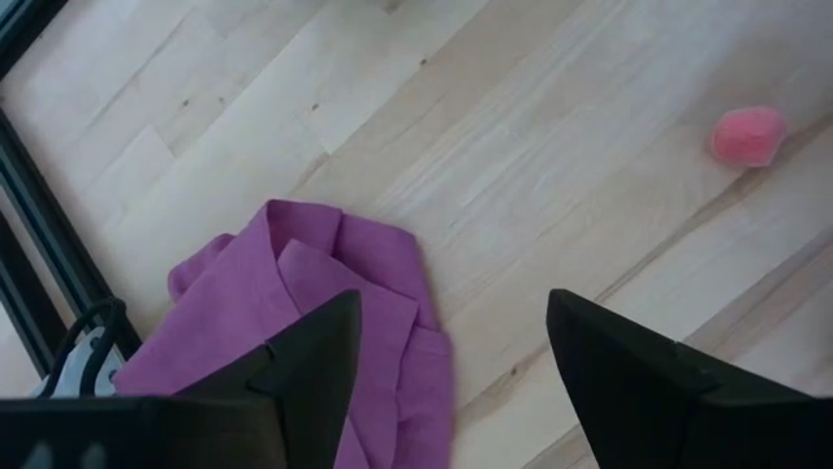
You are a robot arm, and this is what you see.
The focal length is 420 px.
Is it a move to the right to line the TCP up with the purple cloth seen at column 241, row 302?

Nope

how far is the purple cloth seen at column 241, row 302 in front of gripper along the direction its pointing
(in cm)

10.5 cm

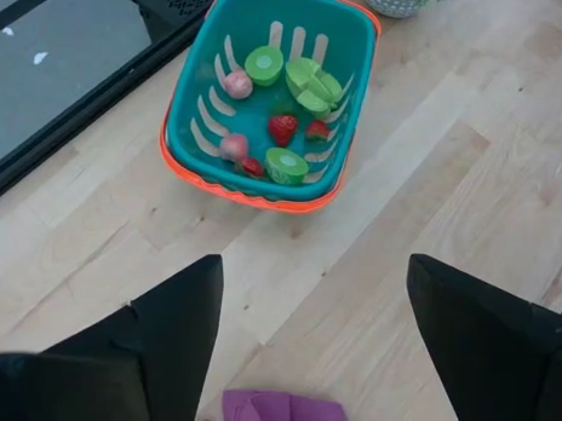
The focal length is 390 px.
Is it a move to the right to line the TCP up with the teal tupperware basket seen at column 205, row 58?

Nope

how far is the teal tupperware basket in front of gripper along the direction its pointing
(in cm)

30.9 cm

